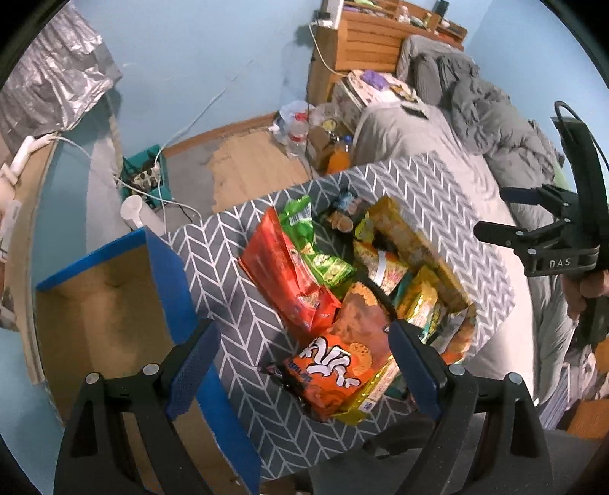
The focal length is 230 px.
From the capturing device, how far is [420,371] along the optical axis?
7.5 centimetres

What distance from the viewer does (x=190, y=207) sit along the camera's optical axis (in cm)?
107.7

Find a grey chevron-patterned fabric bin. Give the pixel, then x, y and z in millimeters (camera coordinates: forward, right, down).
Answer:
(236, 274), at (304, -89, 24)

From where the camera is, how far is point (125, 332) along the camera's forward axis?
0.822ft

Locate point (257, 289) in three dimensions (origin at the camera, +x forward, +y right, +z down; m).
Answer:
(0.301, -0.060, 0.043)

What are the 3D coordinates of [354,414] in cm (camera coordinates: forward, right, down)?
(22.6, 6.2, 18.8)

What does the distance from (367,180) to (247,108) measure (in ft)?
3.83

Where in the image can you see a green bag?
(330,269)

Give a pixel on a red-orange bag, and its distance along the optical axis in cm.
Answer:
(281, 274), 24.2 cm

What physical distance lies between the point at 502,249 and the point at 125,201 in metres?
1.59

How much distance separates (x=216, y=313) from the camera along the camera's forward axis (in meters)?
0.28

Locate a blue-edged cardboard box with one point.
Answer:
[102, 305]

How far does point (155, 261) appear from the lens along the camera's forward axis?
0.19m

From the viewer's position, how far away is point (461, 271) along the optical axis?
0.34 metres

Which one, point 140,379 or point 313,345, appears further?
point 313,345

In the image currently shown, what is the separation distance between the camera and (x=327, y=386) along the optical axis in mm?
220

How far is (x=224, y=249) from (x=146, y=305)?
14.2 centimetres

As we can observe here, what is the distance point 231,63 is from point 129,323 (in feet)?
3.96

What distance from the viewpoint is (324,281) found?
26.8cm

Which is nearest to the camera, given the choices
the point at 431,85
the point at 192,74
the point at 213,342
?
the point at 213,342

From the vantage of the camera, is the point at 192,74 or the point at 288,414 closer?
the point at 288,414
